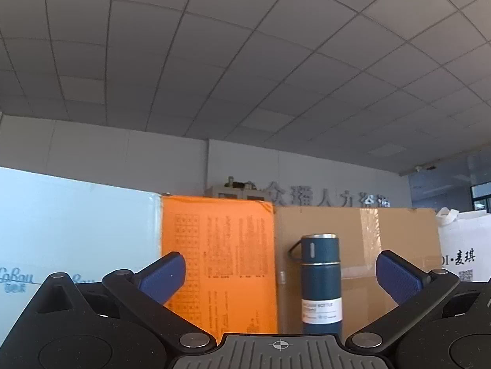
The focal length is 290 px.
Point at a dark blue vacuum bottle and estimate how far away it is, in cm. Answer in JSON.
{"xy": [320, 284], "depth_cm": 43.5}
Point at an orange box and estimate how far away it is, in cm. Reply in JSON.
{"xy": [218, 258], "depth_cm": 45.7}
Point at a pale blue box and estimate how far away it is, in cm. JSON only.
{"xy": [57, 226], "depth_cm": 28.7}
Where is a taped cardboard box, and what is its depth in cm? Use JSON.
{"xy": [360, 246], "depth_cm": 55.7}
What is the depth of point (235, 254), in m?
0.469
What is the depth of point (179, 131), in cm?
389.8
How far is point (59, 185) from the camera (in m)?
0.299
